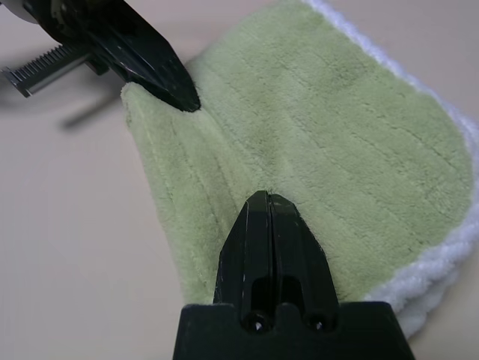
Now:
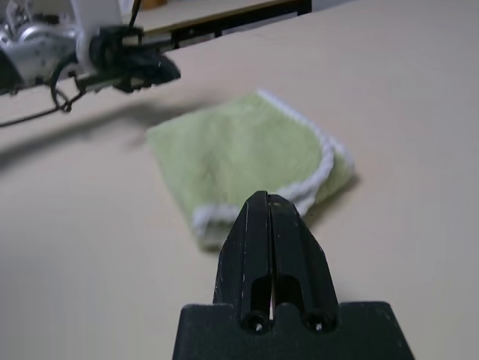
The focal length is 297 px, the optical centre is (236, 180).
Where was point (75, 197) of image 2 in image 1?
out of view
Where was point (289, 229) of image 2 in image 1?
on the gripper
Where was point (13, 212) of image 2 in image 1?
out of view
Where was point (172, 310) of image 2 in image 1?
out of view
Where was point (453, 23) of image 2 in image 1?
out of view
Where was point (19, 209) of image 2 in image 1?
out of view
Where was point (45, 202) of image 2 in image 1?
out of view
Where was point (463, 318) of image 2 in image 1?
out of view
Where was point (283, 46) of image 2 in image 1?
out of view
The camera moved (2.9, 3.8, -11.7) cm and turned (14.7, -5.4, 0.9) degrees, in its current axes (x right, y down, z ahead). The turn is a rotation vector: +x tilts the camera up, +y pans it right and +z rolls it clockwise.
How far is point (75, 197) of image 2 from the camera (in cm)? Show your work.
In image 1: out of view, so can't triangulate
Depth by eye ≈ 25.0 cm
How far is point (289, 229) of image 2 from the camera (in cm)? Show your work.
In image 1: it moves with the camera, so can't triangulate
Depth by eye ≈ 9.5 cm
